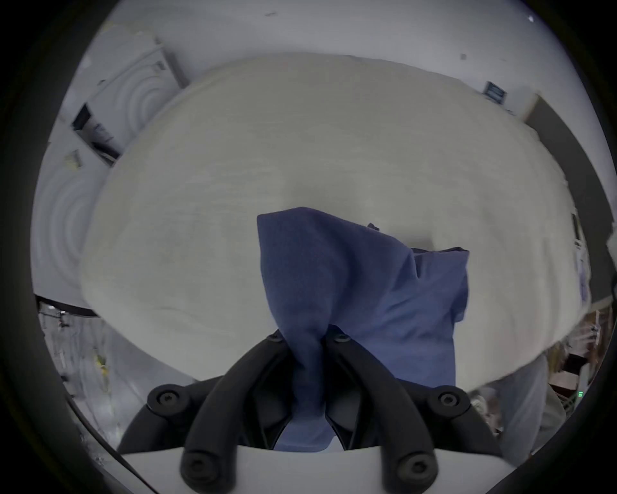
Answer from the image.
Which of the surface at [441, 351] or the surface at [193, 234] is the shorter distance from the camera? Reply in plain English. Between the surface at [193, 234] and the surface at [441, 351], the nearer to the camera turns out to be the surface at [441, 351].
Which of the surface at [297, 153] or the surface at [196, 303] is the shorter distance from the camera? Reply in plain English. Between the surface at [196, 303] and the surface at [297, 153], the nearer to the camera turns out to be the surface at [196, 303].
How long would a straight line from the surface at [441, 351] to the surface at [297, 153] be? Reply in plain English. The surface at [297, 153] lies at a distance from the surface at [441, 351] of about 34.8 centimeters.
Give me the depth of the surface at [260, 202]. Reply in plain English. Along the camera's viewing axis, the surface at [260, 202] is 24.1 centimeters out.
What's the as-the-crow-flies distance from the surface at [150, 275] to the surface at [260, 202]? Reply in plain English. Straight-line distance, the surface at [150, 275] to the surface at [260, 202]: 21.7 centimeters.
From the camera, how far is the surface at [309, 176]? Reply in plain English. From where the picture was taken, the surface at [309, 176] is about 24.9 centimeters away.
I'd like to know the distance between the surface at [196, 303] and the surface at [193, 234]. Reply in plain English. The direct distance between the surface at [196, 303] and the surface at [193, 234] works out to 10.0 centimeters.
